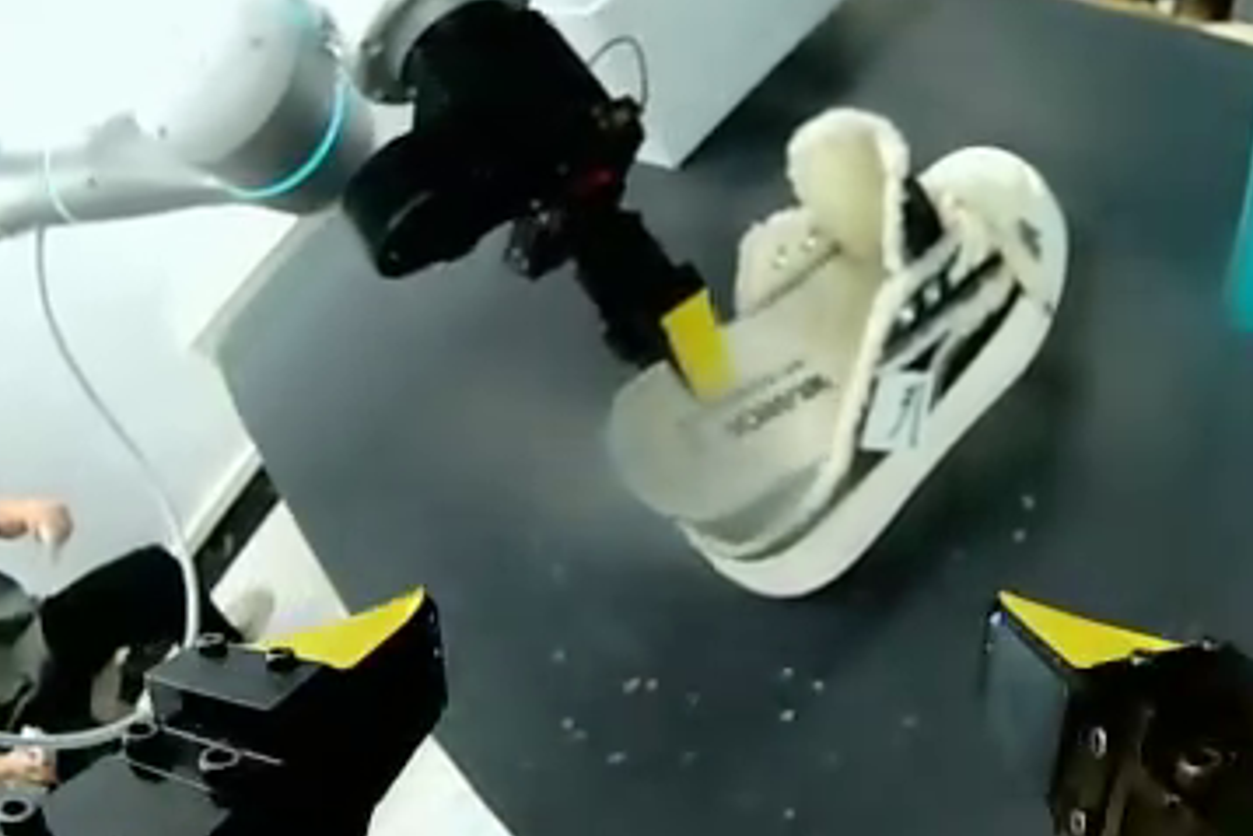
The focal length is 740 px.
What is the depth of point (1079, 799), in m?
0.07
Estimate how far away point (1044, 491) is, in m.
0.30
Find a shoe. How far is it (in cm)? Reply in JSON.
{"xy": [897, 299], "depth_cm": 27.1}
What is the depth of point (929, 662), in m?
0.28
